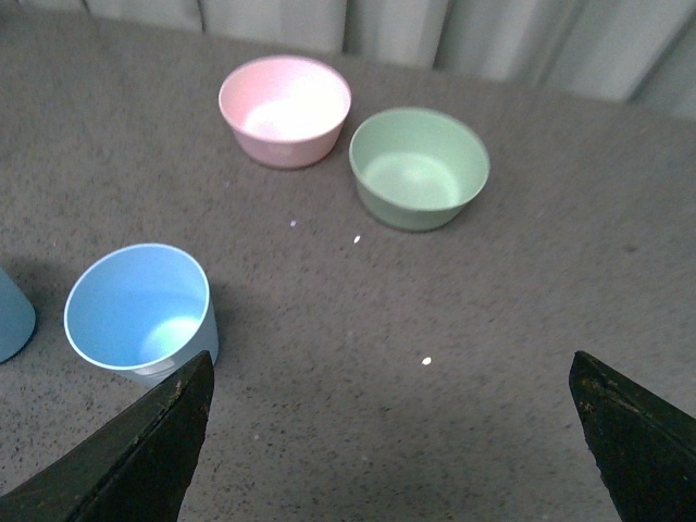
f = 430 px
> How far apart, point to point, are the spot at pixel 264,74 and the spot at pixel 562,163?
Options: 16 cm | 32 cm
32 cm
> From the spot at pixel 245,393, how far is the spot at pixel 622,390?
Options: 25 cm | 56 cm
25 cm
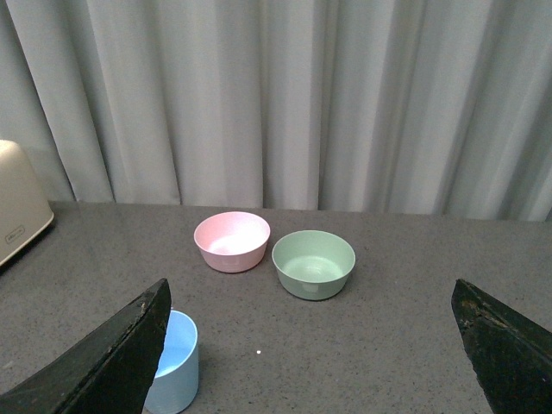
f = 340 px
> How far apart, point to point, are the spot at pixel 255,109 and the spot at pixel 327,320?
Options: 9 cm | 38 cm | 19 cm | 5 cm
38 cm
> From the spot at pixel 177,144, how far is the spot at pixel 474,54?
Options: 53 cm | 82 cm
53 cm
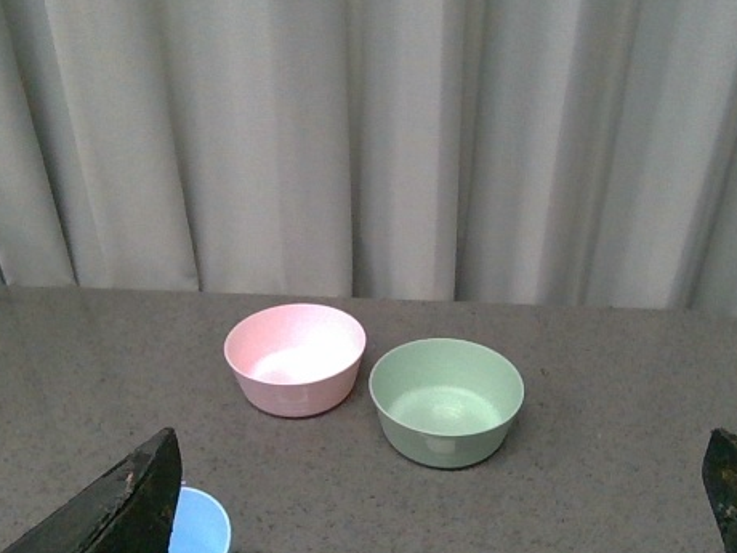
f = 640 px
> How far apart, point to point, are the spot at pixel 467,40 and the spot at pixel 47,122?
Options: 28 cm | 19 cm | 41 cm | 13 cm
41 cm
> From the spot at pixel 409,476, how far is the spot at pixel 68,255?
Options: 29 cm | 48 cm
48 cm
